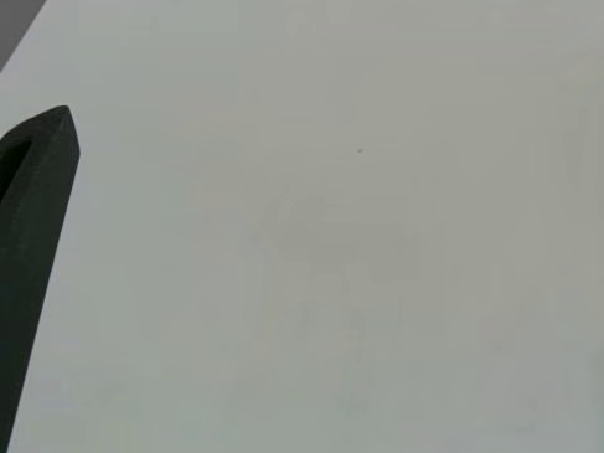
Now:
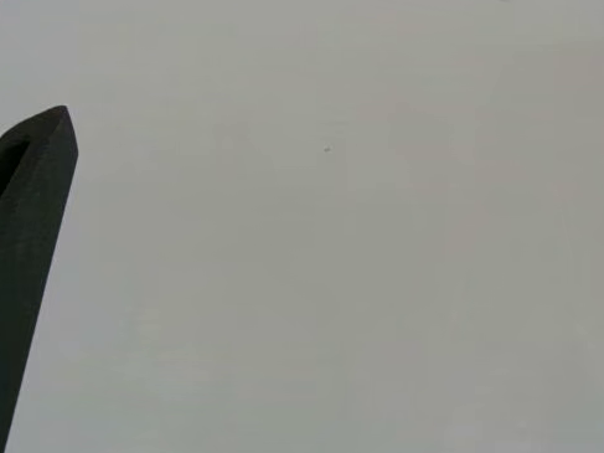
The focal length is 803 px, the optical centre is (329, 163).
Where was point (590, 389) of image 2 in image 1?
[587, 390]
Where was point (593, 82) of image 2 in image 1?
out of view
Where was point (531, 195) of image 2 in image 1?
[547, 202]
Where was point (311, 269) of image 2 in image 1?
[339, 265]
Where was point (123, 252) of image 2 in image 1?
[168, 241]
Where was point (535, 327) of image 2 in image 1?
[540, 330]
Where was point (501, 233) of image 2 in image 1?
[516, 239]
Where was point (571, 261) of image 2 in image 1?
[579, 268]
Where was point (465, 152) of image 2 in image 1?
[488, 156]
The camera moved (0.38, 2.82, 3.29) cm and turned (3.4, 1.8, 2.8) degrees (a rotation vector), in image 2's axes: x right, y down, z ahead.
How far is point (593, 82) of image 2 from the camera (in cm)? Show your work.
Match in image 1: out of view, so can't triangulate
Depth by eye ≈ 54.1 cm
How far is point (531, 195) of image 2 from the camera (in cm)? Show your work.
Match in image 1: (547, 202)
Lens distortion: small
With the camera's turn undone = (547, 202) rotated by (-3.4, -1.8, -2.8) degrees = (524, 239)
Parallax in y = 239 - 195 = 44 px
Pixels from centre = 239 - 163 = 76 px
Depth = (focal length · move down - pixels from centre · move ahead) / parallax = (803 · 2.82 - 76 · 3.29) / 44 = (2264.46 - 250.04) / 44 = 2014.42 / 44 = 45.8 cm
